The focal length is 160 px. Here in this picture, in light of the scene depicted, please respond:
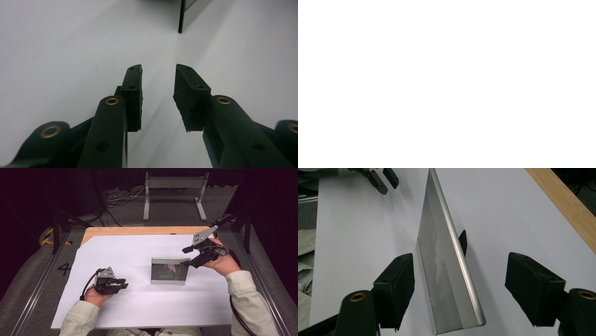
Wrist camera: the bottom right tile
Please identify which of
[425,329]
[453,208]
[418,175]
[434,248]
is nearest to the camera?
[434,248]

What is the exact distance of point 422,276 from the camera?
27.0 centimetres

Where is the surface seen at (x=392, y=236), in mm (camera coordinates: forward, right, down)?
(300, -104, -29)

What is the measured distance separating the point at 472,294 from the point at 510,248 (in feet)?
0.73

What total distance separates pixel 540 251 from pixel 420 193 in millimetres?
278

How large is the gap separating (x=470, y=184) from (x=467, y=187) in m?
0.01

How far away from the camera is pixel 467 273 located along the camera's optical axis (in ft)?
0.37

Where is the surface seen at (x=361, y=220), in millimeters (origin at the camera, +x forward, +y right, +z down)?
(314, -173, -64)

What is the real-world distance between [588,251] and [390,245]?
0.39 m

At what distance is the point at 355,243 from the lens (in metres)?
0.29

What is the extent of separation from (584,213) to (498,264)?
0.869 feet

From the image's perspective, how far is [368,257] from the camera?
28.0 centimetres

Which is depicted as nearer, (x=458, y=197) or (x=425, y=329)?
(x=425, y=329)

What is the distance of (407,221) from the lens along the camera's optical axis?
31.7 cm

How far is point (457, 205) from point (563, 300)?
0.30 m

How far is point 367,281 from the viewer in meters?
0.26

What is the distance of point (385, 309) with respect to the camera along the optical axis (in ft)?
0.22

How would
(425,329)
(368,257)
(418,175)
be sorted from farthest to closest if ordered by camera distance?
(418,175)
(368,257)
(425,329)

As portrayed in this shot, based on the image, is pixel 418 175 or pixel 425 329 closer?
pixel 425 329

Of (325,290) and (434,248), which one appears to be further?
(325,290)

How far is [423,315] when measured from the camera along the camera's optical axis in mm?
242

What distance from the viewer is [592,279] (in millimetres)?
280

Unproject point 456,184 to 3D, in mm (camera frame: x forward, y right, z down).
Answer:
(367, 23, -161)
